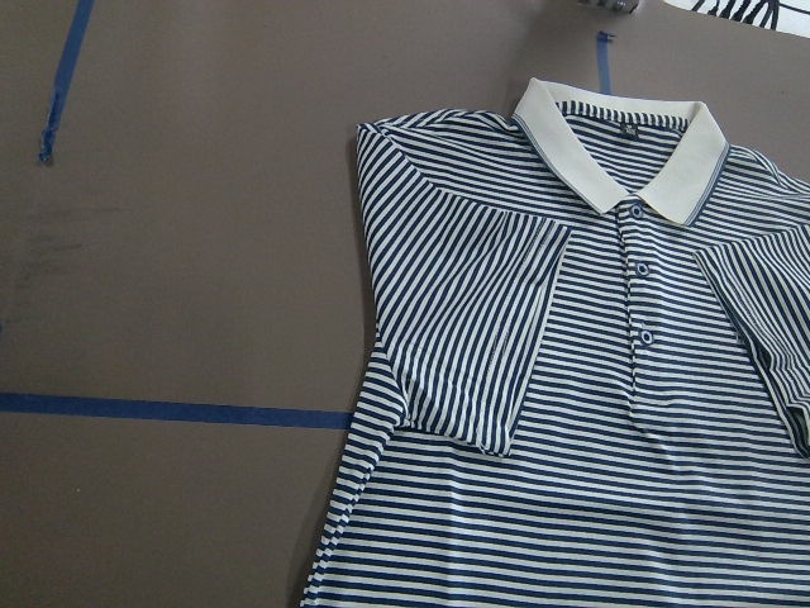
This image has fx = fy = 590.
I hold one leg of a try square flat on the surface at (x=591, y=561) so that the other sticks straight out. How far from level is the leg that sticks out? 88 deg.
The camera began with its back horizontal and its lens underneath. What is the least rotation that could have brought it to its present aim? 25 deg.
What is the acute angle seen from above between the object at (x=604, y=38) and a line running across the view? 81 deg.
